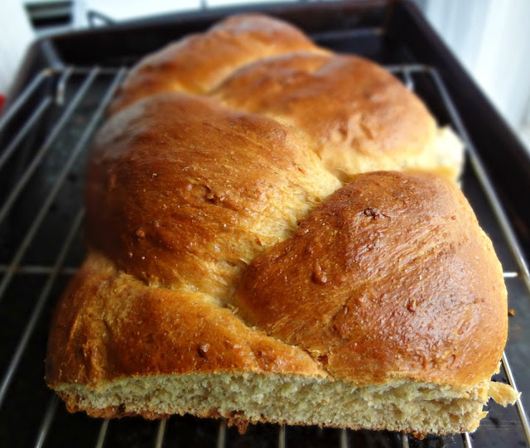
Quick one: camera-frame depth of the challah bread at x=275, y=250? Around 24.6 cm
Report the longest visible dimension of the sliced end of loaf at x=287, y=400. Around 14.6 cm
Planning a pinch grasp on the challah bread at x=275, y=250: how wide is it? Around 15.8 cm
